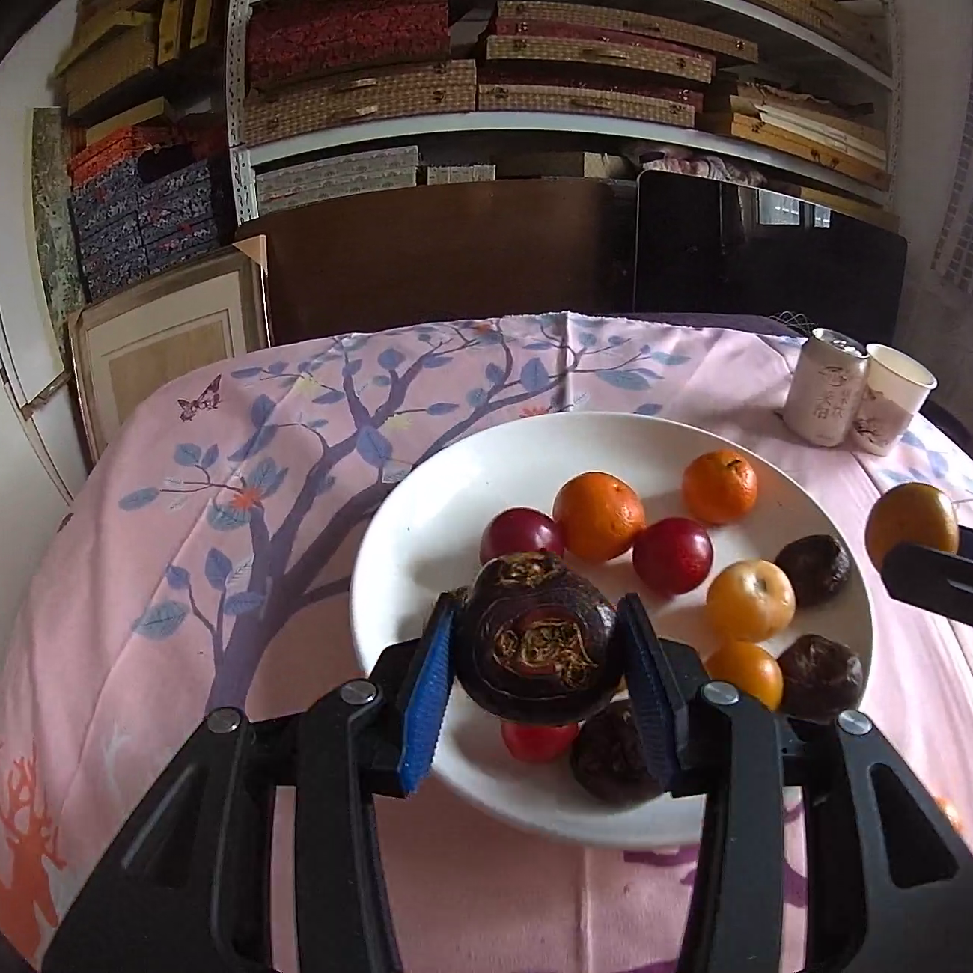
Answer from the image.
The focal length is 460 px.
Input: Suppose someone insists the dark brown fruit at (534, 653) is not closer to the camera than the paper cup at (900, 386). Are they wrong or right?
Output: Wrong
Input: If the dark brown fruit at (534, 653) were moved to exactly where the paper cup at (900, 386) is, would it look bigger in the photo?
Output: No
Input: After the large orange at (596, 508) and the paper cup at (900, 386) trade places, the large orange at (596, 508) ends up on which side of where it started in the image, right or left?
Output: Right
Input: To help a person at the camera spot the large orange at (596, 508), should I tell them it's left or right of the paper cup at (900, 386)?
Output: Left
